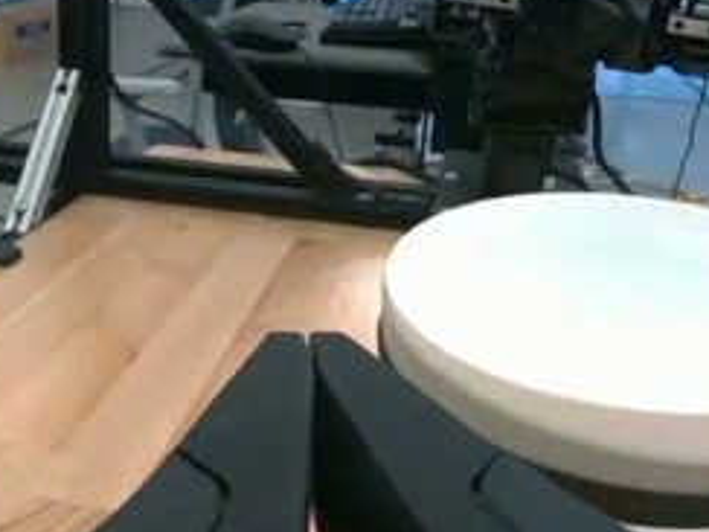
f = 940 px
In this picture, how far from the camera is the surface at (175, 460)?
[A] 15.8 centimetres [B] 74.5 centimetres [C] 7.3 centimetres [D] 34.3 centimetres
C
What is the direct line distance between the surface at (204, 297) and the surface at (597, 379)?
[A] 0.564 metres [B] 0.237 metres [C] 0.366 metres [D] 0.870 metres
C
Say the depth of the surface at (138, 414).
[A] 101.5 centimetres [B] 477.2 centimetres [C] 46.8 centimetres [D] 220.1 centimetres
C
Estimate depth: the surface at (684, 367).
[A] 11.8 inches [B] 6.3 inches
A
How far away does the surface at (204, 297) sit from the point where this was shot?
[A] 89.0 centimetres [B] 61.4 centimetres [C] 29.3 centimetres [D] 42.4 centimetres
B
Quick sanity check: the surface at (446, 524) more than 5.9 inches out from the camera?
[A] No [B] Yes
A
